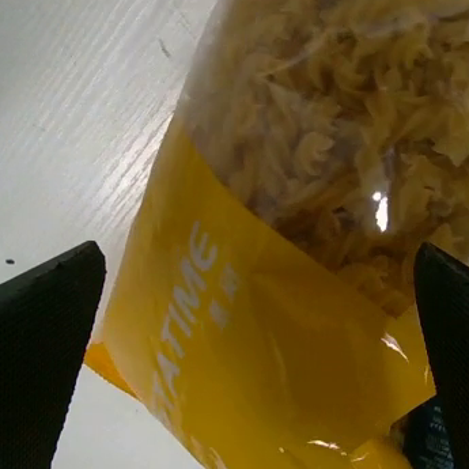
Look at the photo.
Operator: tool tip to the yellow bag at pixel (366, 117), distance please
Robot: 5.1 cm.
